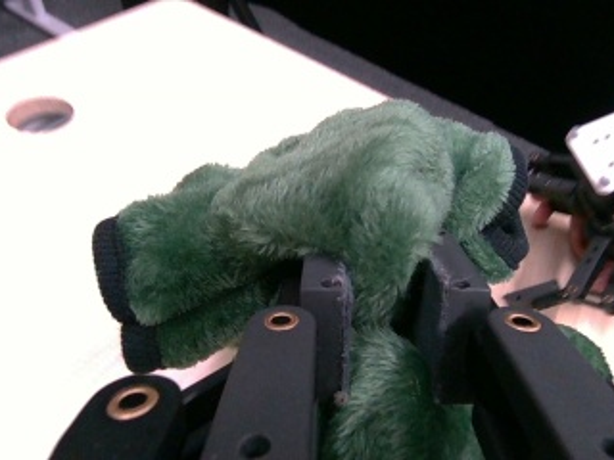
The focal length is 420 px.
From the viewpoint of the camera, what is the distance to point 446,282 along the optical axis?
76mm

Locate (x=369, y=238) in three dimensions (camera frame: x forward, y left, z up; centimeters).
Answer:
(8.2, -1.3, -0.2)

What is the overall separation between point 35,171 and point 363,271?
1.101 ft

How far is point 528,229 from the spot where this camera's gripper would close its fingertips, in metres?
0.313

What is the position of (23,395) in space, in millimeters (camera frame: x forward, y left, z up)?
(239, 154, -91)

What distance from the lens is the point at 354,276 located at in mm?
86

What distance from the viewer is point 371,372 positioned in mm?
82

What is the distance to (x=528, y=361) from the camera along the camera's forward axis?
2.33 inches

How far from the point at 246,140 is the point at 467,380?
340 millimetres

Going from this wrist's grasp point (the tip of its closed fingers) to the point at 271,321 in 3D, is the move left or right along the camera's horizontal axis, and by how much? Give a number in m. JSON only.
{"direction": "left", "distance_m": 0.025}

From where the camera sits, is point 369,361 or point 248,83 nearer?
point 369,361

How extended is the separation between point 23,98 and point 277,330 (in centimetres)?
41.7

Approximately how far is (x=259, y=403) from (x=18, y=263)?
295 mm

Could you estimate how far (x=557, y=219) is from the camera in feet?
1.240

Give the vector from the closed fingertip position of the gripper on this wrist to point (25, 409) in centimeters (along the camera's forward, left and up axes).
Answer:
(12.3, 16.9, -8.9)

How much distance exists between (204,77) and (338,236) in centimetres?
39.9

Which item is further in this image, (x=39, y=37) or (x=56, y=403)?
(x=39, y=37)

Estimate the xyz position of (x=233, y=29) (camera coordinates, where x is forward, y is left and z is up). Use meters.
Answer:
(0.498, 0.086, 0.237)

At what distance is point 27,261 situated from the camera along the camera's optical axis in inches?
11.33

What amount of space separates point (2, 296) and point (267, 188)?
0.840ft

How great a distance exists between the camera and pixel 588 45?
0.791 meters

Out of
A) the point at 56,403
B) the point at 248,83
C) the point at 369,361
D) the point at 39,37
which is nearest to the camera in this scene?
the point at 369,361

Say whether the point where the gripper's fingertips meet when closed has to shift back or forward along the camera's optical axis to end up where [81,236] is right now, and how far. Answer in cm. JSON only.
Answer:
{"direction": "forward", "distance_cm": 19.2}

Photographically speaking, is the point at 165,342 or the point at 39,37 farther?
the point at 39,37

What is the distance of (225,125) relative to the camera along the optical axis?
15.52 inches

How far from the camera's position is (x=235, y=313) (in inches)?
4.47

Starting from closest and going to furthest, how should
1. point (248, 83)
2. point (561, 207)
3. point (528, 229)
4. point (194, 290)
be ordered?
point (194, 290)
point (561, 207)
point (528, 229)
point (248, 83)
